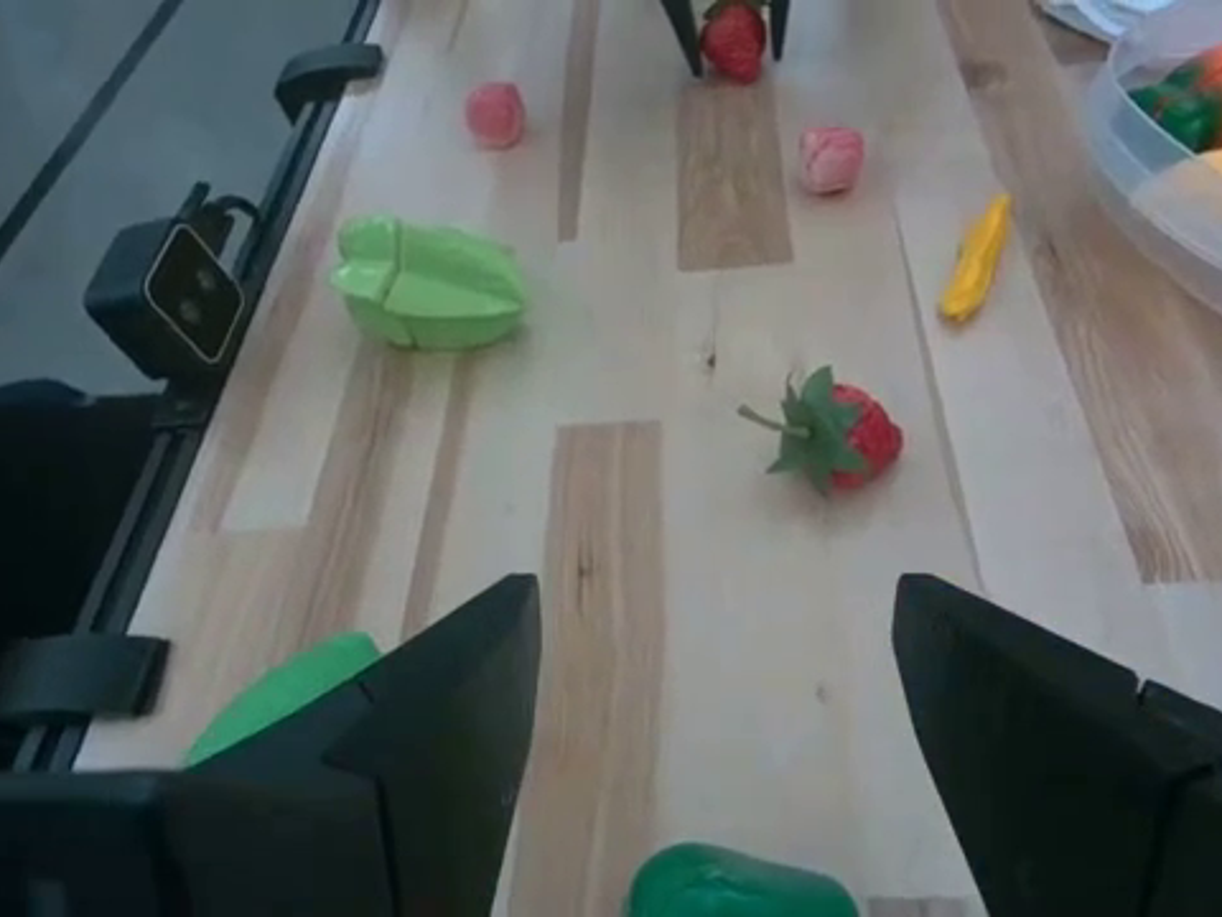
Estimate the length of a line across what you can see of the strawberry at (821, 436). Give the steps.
True size ≈ 3.7 cm
Edge pixels: (775, 461), (879, 406)
Size in the image = √((879 - 775)² + (461 - 406)²) = 118 px
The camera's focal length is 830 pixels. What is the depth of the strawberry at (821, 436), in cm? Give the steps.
Depth = focal length · true size / size in the image = 830 · 3.7 / 118 = 26.0 cm
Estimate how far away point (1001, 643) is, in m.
0.08
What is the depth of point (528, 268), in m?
0.35
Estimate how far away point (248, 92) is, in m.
2.19
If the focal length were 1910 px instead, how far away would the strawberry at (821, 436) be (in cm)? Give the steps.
Depth = focal length · true size / size in the image = 1910 · 3.7 / 118 = 59.9 cm
